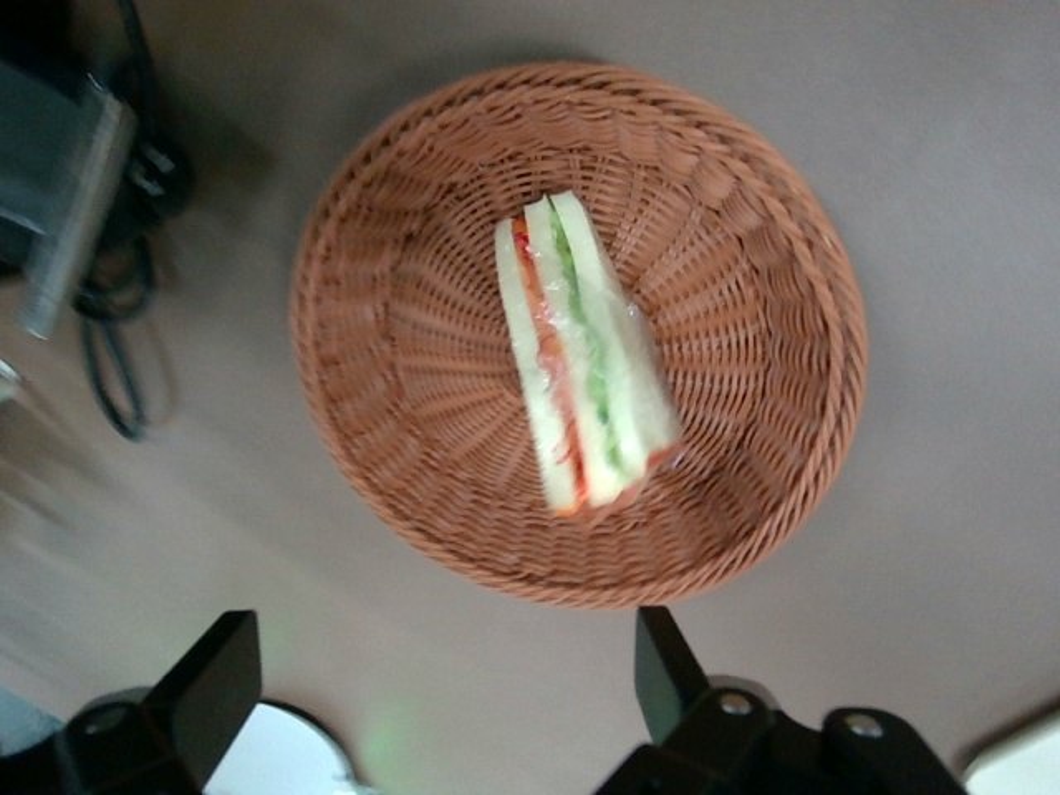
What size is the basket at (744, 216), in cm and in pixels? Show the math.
Physical span ≈ 28.5 cm
Edge pixels: (376, 132), (783, 538)
Span in the image = √((783 - 376)² + (538 - 132)²) = 575 px
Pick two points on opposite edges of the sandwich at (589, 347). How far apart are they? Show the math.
Physical span ≈ 6.2 cm
Edge pixels: (515, 364), (648, 335)
Span in the image = √((648 - 515)² + (364 - 335)²) = 136 px
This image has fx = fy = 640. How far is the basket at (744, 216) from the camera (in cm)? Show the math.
Distance from the camera = focal length × physical span / span in the image = 640 × 28.5 / 575 = 31.7 cm
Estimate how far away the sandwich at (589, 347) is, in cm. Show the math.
Distance from the camera = focal length × physical span / span in the image = 640 × 6.2 / 136 = 29.2 cm
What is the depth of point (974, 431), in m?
0.341
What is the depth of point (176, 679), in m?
0.114
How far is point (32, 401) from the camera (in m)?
0.494
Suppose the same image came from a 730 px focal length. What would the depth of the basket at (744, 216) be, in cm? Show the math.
Distance from the camera = focal length × physical span / span in the image = 730 × 28.5 / 575 = 36.2 cm
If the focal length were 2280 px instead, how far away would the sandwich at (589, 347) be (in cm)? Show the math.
Distance from the camera = focal length × physical span / span in the image = 2280 × 6.2 / 136 = 103.9 cm
